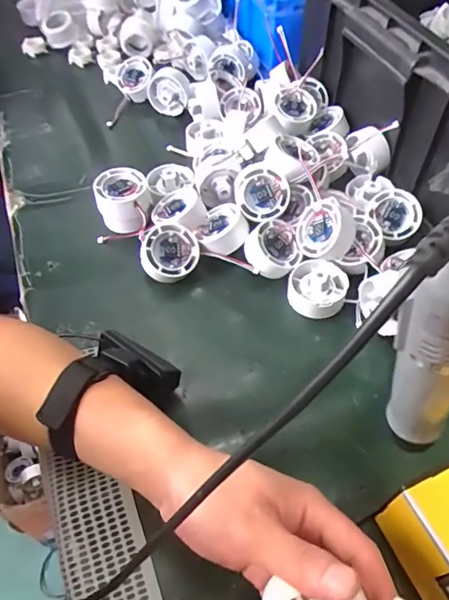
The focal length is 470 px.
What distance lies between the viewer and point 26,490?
0.910m

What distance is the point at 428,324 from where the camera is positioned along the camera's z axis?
179 millimetres

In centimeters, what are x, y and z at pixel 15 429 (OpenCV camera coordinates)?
(-15.2, 9.4, 34.4)

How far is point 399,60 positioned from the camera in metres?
0.445

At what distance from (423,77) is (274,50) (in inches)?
10.39

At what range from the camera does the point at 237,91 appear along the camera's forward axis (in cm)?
59.8

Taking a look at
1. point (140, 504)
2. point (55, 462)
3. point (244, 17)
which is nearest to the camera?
point (140, 504)

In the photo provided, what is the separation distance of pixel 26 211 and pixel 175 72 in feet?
0.849

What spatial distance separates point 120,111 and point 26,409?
477 millimetres

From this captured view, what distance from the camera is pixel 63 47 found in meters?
0.741

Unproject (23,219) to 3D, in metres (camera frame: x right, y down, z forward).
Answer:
(-0.219, -0.087, 0.514)

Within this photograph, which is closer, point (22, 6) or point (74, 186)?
point (74, 186)

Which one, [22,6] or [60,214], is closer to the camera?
[60,214]

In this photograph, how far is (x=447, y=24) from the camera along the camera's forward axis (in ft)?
2.051

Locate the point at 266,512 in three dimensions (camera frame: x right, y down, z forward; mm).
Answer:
(22, 109, 242)

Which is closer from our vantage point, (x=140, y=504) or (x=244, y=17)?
(x=140, y=504)

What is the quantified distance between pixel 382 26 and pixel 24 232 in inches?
16.51

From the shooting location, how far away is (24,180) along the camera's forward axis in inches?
21.63

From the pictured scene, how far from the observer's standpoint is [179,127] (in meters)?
0.654

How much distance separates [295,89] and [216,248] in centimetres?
25.0

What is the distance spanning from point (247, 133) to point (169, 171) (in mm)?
97

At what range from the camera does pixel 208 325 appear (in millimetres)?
438

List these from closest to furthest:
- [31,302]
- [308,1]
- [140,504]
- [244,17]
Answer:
1. [140,504]
2. [31,302]
3. [308,1]
4. [244,17]
